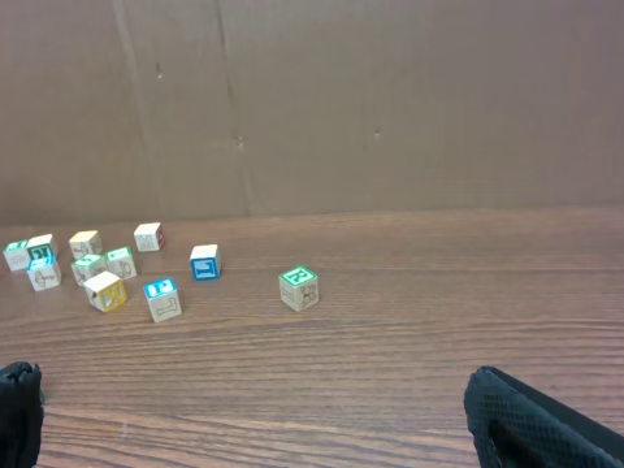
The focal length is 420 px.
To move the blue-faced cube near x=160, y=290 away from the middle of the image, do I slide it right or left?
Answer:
left
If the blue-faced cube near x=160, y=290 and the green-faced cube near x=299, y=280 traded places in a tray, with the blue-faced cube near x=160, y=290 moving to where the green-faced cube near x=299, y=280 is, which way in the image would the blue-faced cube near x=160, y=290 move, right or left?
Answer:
right
